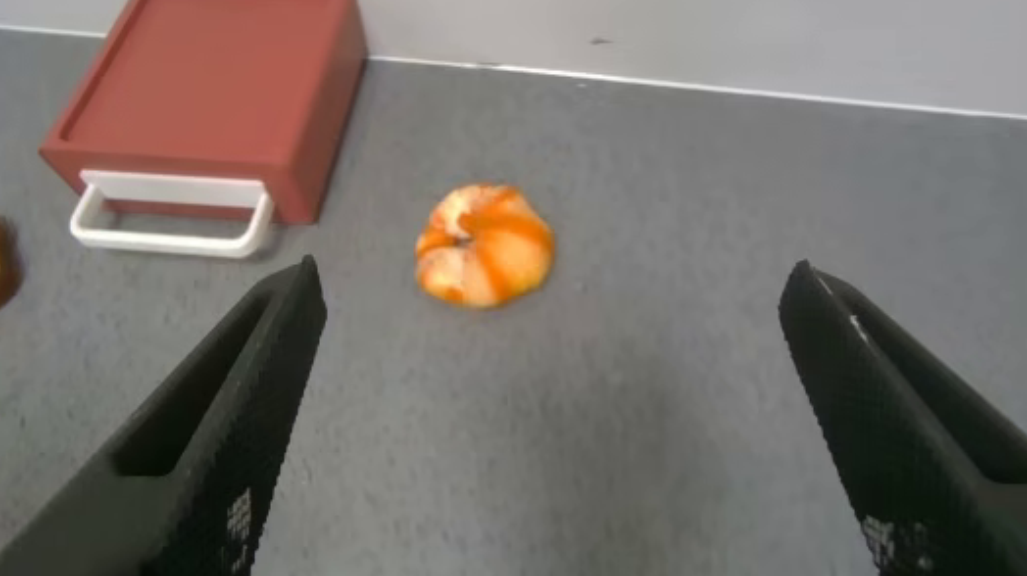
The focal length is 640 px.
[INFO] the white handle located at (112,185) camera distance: 49.7 centimeters
